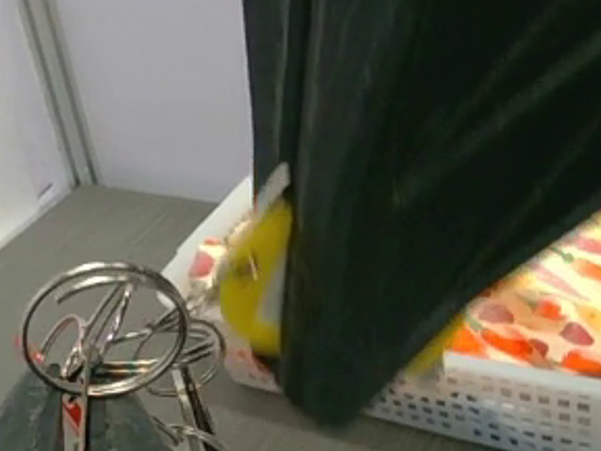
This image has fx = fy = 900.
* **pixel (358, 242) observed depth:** 5.0in
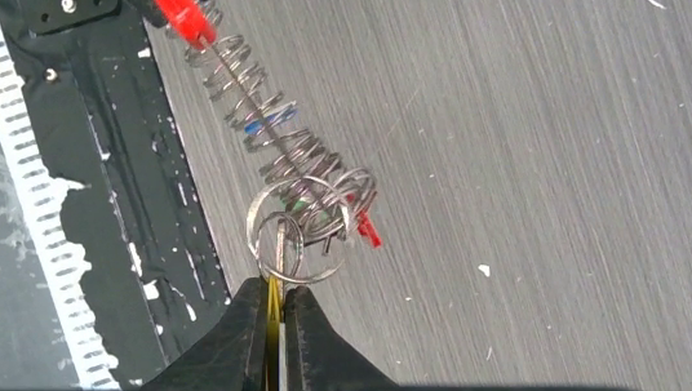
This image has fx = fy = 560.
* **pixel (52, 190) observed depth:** 15.6in
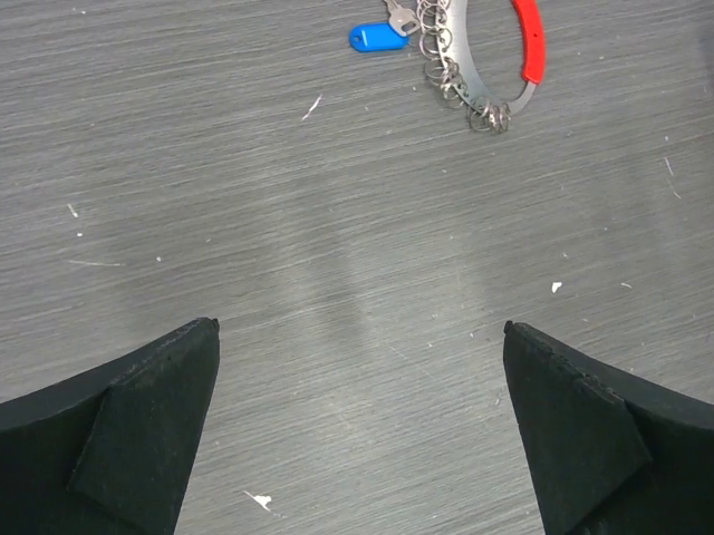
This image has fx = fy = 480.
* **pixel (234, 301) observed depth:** 13.9in
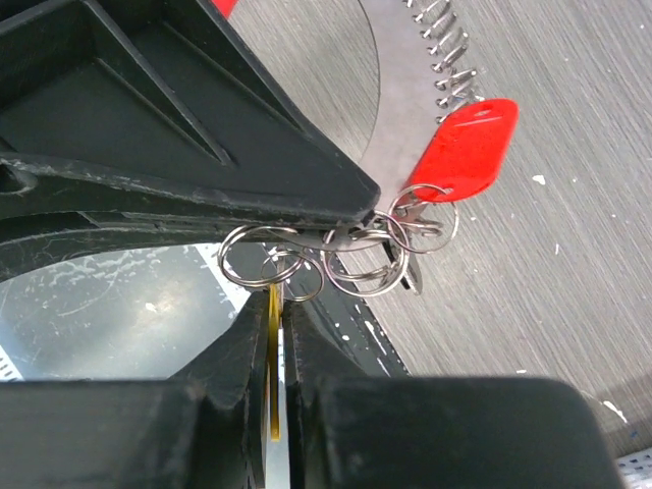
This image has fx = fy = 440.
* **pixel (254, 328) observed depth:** 4.2in
